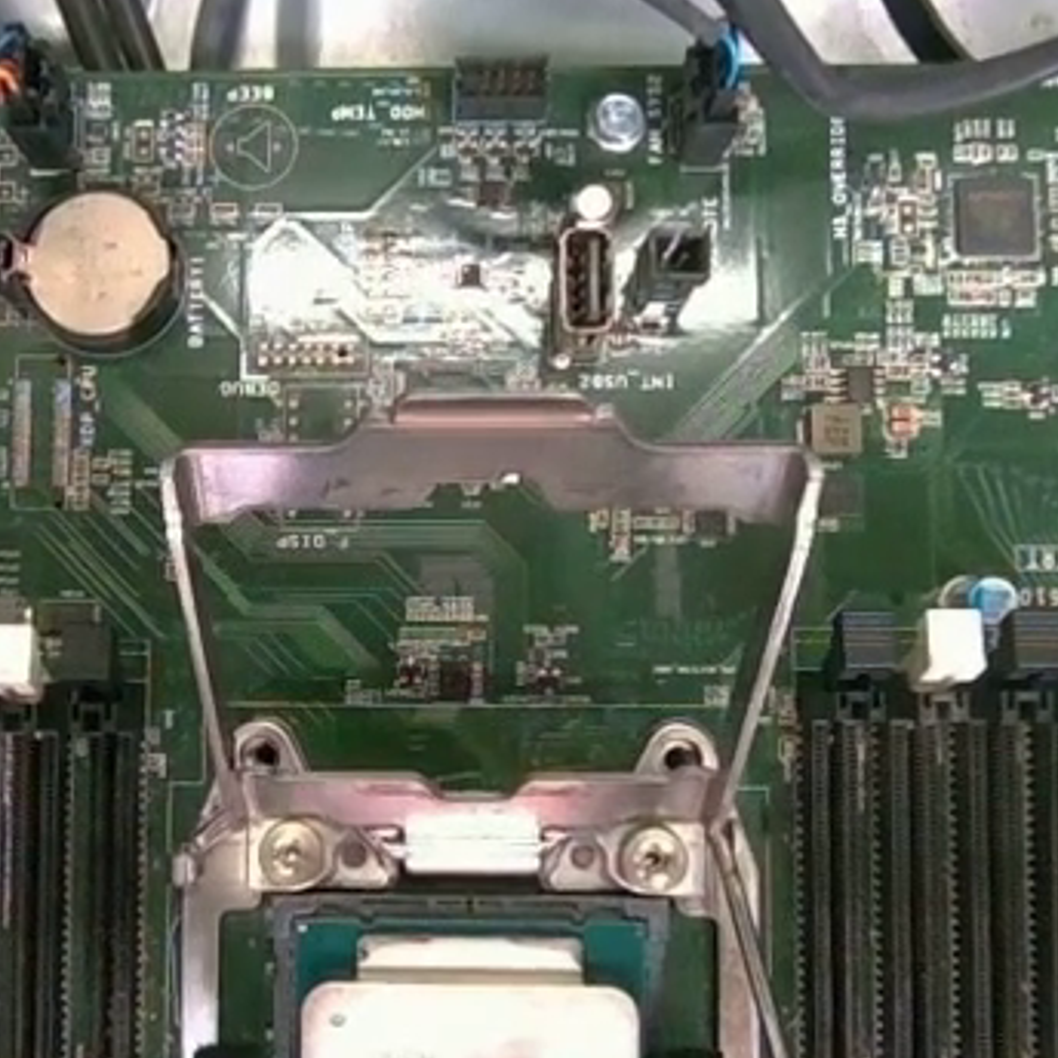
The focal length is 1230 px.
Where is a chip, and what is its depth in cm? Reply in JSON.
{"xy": [991, 204], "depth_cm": 16.6}
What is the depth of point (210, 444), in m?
0.132
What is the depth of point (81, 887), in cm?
16.2
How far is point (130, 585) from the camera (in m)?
0.167
